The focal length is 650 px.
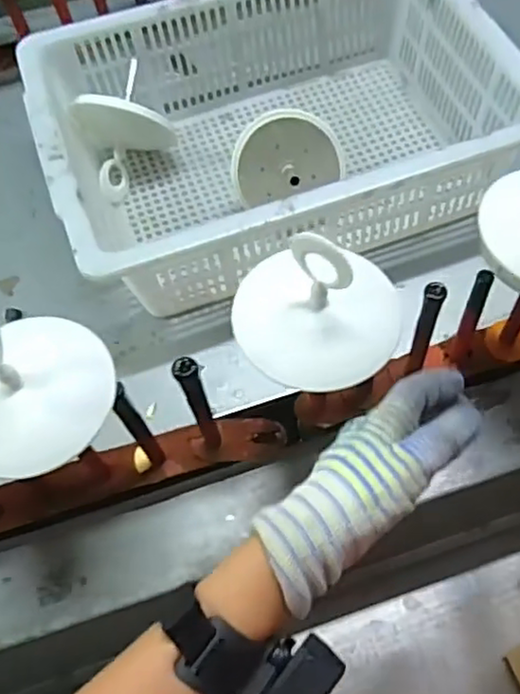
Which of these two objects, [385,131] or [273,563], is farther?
[385,131]

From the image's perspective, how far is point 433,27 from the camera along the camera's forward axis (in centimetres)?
80.1

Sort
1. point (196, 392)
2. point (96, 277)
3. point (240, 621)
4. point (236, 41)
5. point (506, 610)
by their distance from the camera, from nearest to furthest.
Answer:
point (240, 621) < point (196, 392) < point (96, 277) < point (506, 610) < point (236, 41)

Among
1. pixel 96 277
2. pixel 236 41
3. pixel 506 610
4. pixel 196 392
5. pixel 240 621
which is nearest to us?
pixel 240 621

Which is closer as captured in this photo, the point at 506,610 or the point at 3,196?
the point at 506,610

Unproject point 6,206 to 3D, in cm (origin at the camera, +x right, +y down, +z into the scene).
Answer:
(-30.5, -16.6, 84.3)

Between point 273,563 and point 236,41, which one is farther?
point 236,41

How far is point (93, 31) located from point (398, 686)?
0.812 meters

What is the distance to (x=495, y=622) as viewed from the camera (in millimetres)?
703

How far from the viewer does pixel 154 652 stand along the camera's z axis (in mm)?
317

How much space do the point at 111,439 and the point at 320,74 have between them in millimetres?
579

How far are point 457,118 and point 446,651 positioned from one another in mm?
624

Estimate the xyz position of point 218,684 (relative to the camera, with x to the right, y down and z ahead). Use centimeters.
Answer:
(-2.1, 17.1, 31.6)

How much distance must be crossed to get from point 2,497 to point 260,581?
381 mm

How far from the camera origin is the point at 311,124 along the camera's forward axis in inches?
28.59

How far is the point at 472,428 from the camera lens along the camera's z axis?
1.163 ft

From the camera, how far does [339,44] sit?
34.84 inches

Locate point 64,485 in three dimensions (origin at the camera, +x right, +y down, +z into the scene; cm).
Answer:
(-18.1, 13.2, 61.7)

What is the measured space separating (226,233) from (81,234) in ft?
0.448

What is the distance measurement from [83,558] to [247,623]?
331 mm

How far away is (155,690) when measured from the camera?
309mm

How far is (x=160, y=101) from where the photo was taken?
863 mm

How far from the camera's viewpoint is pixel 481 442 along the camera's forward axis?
0.617 metres
